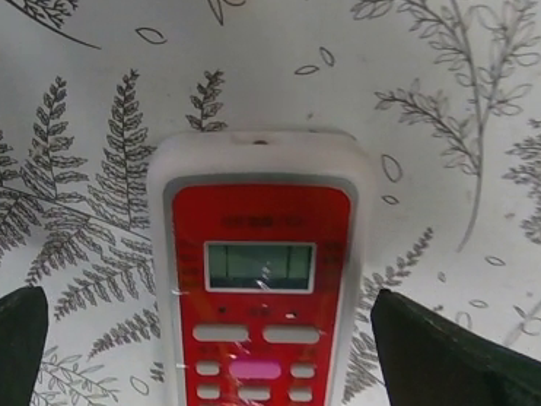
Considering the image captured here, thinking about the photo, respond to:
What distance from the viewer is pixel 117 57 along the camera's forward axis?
0.132m

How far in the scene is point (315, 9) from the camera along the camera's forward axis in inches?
5.08

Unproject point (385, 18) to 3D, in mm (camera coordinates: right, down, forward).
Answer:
(25, -40, 131)

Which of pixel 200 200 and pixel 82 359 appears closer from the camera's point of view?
pixel 200 200

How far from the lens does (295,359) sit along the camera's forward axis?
158 mm

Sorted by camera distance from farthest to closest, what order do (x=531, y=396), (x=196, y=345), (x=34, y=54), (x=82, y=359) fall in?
1. (x=82, y=359)
2. (x=196, y=345)
3. (x=34, y=54)
4. (x=531, y=396)

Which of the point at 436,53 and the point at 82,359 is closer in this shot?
the point at 436,53

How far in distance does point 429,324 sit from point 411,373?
13 millimetres

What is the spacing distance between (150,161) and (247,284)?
0.128 feet

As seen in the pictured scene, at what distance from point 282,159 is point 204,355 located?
2.40 inches

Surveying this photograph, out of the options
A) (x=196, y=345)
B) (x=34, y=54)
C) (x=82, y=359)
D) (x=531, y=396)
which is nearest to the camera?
(x=531, y=396)

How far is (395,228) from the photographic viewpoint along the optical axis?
158 mm

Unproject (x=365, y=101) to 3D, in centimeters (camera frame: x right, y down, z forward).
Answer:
(2.2, -2.4, 14.0)

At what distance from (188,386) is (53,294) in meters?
0.049

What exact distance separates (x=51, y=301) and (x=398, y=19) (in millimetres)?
123

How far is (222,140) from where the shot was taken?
136 millimetres

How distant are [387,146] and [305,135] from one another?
2.1 centimetres

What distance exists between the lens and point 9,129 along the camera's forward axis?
13.9 centimetres

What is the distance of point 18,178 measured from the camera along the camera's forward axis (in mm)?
146

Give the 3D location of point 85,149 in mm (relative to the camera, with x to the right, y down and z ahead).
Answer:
(-47, -14, 143)

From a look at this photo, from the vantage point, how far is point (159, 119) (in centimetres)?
14.0

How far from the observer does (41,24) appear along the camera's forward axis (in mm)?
127

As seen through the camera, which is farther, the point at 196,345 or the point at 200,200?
the point at 196,345
